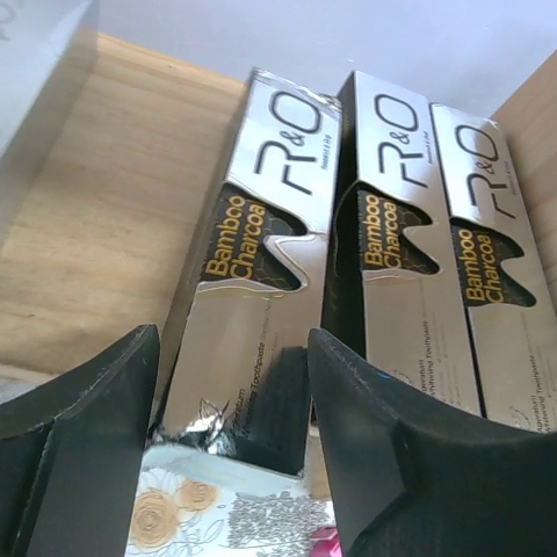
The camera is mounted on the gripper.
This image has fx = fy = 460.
Taking min over x of the image's centre point and the Bamboo Charcoal carton at (392, 301), which would be picked, the object or the centre?
the centre
Which half of the picture (left or right) would you mask so that the part of the silver toothpaste carton at (529, 391) stays visible?
left
Scanning this image right to left, as in Arabic, would you reach the Bamboo Charcoal carton at (392, 301) before or after the centre?
before
